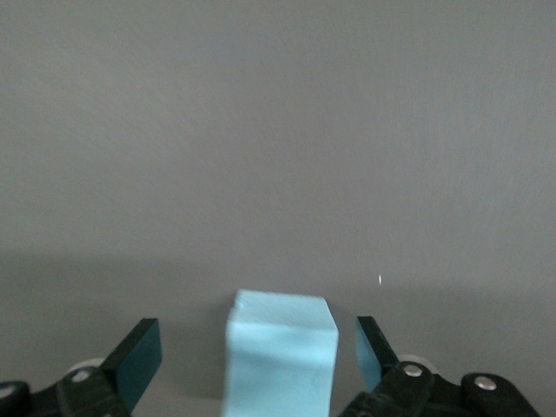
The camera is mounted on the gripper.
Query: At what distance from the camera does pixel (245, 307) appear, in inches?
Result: Pixel (245, 307) sits about 7.3 inches away.
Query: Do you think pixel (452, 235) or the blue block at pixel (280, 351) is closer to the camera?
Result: The blue block at pixel (280, 351) is in front.
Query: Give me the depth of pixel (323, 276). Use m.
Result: 0.213 metres or so.
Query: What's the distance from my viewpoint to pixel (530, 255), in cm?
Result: 21.0 centimetres or so.
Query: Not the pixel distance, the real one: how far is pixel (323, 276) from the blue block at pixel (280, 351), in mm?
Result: Looks like 62 millimetres.
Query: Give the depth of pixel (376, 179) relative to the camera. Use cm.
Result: Looks like 21.0 centimetres.
